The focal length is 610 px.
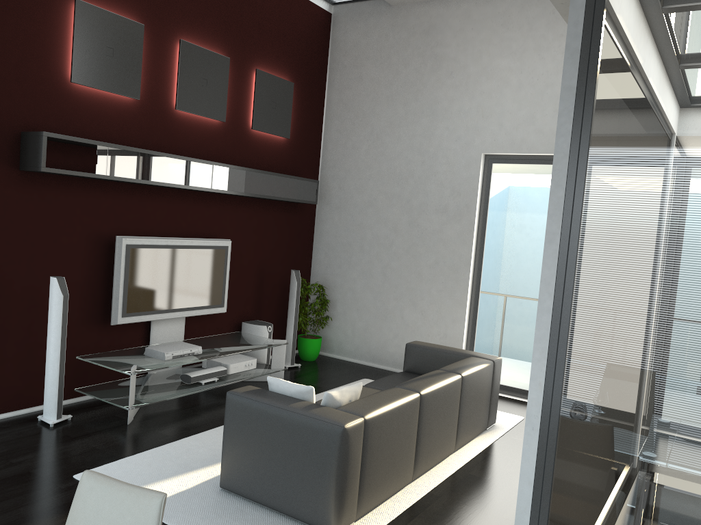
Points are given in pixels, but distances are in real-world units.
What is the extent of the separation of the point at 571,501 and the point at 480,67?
19.0 feet

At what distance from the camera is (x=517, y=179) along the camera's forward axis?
6.79m

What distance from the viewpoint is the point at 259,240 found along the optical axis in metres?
7.25

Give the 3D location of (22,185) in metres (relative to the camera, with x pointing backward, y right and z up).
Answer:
(-4.80, -2.59, 0.61)

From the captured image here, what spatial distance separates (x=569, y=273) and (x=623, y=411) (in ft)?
1.53

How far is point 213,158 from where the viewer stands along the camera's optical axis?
648 centimetres

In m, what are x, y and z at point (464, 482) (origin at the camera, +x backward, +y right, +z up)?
(-4.37, 0.82, -1.59)

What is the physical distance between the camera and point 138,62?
5514mm

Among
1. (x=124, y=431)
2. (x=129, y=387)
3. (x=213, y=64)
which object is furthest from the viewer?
(x=213, y=64)

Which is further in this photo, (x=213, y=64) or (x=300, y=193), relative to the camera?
(x=300, y=193)

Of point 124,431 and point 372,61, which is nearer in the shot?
point 124,431

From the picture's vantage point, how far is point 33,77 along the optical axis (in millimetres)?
4785

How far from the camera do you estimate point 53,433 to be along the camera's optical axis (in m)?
4.62

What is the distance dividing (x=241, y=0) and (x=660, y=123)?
5.71m

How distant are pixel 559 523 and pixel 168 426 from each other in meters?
3.69

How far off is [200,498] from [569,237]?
2.87 m

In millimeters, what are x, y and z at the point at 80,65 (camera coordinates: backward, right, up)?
(-5048, -2246, 1636)

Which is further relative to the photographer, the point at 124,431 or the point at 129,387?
the point at 129,387

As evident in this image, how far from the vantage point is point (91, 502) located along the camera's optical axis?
1.82 metres

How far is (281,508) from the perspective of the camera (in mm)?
3615

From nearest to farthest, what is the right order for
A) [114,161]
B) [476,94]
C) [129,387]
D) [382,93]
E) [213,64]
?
[114,161]
[129,387]
[213,64]
[476,94]
[382,93]

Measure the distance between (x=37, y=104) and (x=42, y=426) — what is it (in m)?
2.55

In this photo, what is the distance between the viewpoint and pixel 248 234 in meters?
7.07
